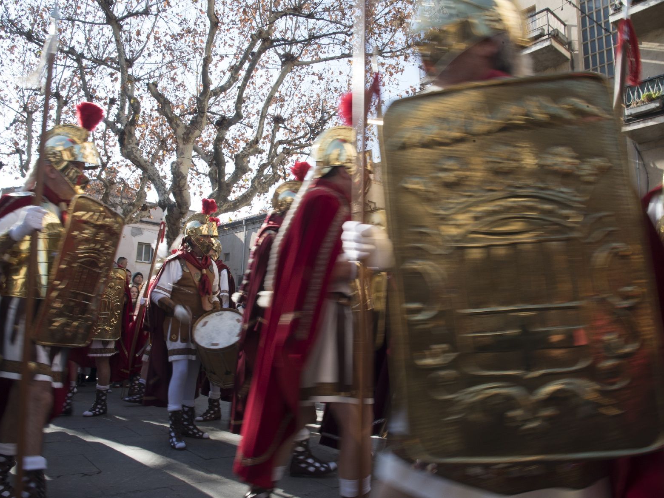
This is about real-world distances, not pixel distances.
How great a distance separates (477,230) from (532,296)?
0.21 metres

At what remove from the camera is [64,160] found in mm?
3303

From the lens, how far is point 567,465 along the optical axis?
1.48 m

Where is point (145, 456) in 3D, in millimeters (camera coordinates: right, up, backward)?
(-1478, -1646, -4526)

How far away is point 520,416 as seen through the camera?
1399mm

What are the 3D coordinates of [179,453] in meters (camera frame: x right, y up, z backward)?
(-1.26, -1.68, -4.71)

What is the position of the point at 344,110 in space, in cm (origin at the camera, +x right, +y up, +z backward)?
(7, 84, -346)

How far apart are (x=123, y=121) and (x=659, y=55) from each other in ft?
45.1

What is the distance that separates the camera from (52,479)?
12.2 ft

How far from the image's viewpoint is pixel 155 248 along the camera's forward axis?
27.4 feet

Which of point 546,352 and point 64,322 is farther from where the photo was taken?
point 64,322

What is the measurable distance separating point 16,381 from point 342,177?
2.06m

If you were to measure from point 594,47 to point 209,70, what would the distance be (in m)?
11.1

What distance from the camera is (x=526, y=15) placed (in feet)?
6.03

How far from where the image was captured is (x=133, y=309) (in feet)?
30.3

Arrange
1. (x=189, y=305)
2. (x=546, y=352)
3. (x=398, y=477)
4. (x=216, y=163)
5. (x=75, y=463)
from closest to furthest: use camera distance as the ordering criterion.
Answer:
(x=546, y=352), (x=398, y=477), (x=75, y=463), (x=189, y=305), (x=216, y=163)

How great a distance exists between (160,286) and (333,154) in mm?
3039

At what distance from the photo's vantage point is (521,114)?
149 centimetres

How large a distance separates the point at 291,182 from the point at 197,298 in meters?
1.49

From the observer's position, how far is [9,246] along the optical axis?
3008mm

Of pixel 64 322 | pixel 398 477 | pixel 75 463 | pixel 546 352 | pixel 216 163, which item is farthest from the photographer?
pixel 216 163

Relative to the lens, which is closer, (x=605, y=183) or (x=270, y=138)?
(x=605, y=183)
